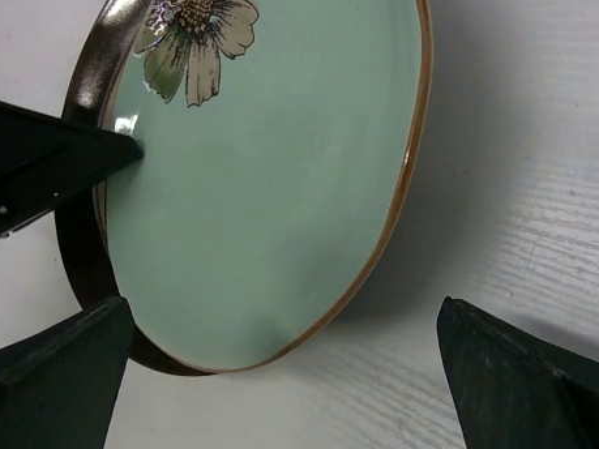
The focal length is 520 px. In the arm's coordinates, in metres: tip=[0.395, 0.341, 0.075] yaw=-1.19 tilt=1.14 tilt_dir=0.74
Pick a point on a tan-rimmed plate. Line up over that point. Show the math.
Tan-rimmed plate: at (260, 149)
Going straight down, the gripper lands at: (385, 312)
Offset right in the picture ≈ -0.042 m
Offset up in the picture ≈ 0.067 m
Picture right, in the arm's axes = (cos(yaw), sin(yaw)) = (cos(-1.19), sin(-1.19)) = (0.372, -0.928)
Picture up, in the arm's axes = (-sin(yaw), cos(yaw)) = (0.928, 0.372)
Move = offset right × picture right + offset up × picture up = -0.042 × (0.372, -0.928) + 0.067 × (0.928, 0.372) = (0.047, 0.064) m
Goal = tip + move = (0.395, 0.341) + (0.047, 0.064) = (0.442, 0.405) m
Length of the move = √(0.047² + 0.064²) = 0.079 m
Lined up to begin with (within 0.02 m)? 0.079 ≥ 0.02, so no
